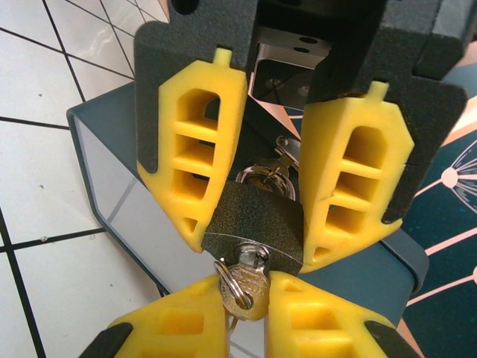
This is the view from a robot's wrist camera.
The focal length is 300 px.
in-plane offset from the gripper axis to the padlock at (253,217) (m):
right by 0.003 / up by 0.021
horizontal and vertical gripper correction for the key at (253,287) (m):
right by 0.002 / up by 0.011
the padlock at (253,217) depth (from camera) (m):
0.093
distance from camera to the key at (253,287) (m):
0.080
